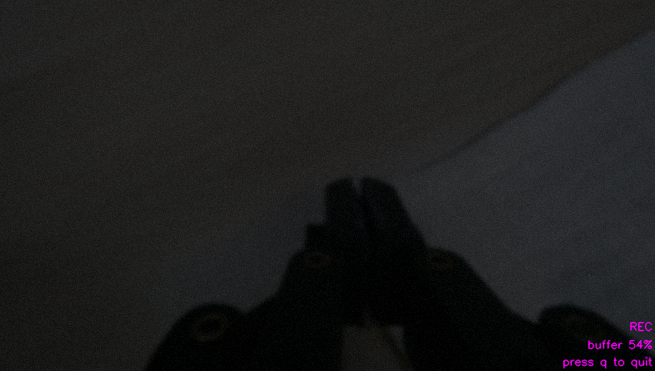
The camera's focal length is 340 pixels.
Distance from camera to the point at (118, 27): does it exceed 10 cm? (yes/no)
yes

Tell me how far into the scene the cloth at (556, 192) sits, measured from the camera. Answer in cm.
12.8 cm

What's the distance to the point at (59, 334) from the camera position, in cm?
10.5 cm

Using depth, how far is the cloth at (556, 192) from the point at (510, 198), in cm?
1.9 cm

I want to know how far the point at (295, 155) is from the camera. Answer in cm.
13.2 cm

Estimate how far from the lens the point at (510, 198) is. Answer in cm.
12.7 cm

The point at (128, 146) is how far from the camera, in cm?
13.3 cm

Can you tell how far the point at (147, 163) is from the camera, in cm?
13.0 cm

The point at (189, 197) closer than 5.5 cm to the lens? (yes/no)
no

